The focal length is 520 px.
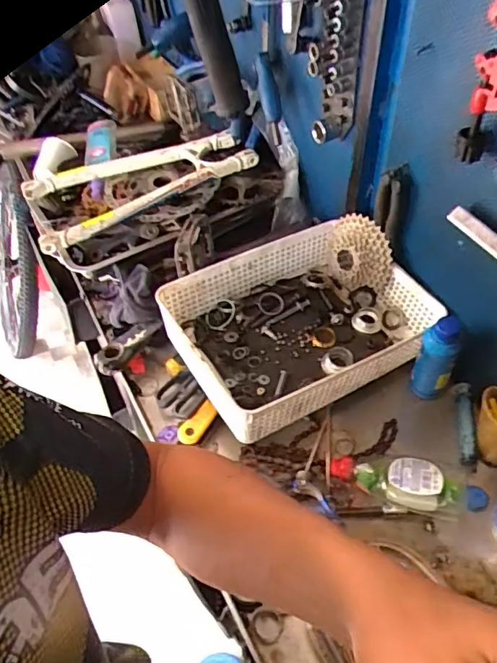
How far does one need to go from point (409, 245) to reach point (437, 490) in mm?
321

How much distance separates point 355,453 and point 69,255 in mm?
515

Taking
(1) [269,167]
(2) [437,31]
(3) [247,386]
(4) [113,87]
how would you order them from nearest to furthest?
(2) [437,31] → (3) [247,386] → (1) [269,167] → (4) [113,87]

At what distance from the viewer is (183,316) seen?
772 mm

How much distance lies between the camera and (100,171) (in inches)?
34.89

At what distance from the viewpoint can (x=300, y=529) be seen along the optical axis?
0.279m

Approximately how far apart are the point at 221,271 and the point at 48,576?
1.657 ft

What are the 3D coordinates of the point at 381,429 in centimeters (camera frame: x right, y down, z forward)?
(18.3, 13.5, 71.5)

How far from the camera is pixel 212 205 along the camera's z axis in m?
0.876

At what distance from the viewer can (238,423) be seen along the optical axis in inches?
24.55

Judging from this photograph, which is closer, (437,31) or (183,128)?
(437,31)

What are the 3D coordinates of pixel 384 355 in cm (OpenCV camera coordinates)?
(17.4, 3.1, 66.3)

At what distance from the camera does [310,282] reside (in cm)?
81.2

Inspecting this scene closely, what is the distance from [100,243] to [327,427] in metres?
0.453

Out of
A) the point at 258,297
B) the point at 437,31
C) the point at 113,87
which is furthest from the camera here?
the point at 113,87

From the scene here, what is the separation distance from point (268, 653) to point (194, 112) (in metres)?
0.852

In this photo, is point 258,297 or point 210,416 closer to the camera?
point 210,416

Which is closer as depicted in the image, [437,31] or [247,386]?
[437,31]

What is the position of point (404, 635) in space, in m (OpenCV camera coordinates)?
(0.058, 0.114, 0.194)

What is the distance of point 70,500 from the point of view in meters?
0.330

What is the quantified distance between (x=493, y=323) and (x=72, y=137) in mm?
929

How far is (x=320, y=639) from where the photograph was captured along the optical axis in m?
0.544

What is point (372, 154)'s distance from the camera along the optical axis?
757 mm
